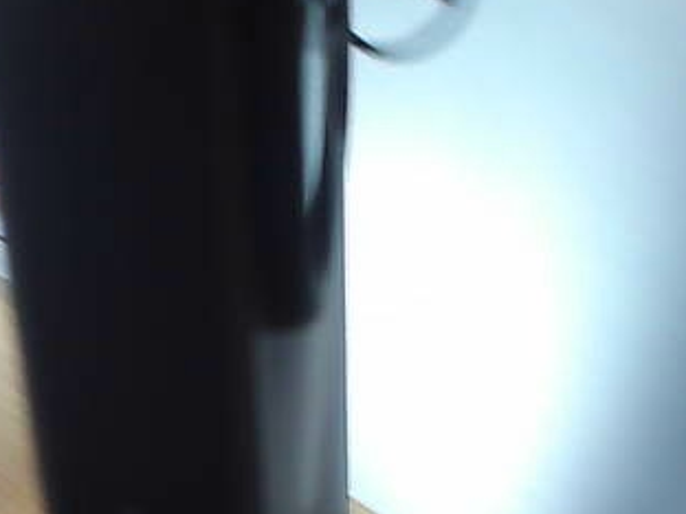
### what depth is pixel (649, 95) at
In centimetres, please. Just the number.
18.5

### What depth does the camera see pixel (537, 348) at? In centimetres, please. Just the number.
20.1

### Could you tell me how far apart pixel (401, 165) and pixel (588, 451) really are? In centimetres, please. Just the number.
7.1

### What distance separates pixel (570, 176) from the camera? In centimetres, please. Just the number.
19.5

### Pixel (383, 152) closer than 30 centimeters to the lens? (Y/N)
Y

### What is the distance between the camera and pixel (588, 451)? In centimetres, please. Just the number.
19.6

### What's the depth of pixel (372, 121) in this frame? In centimetres, please. Just the number.
22.2

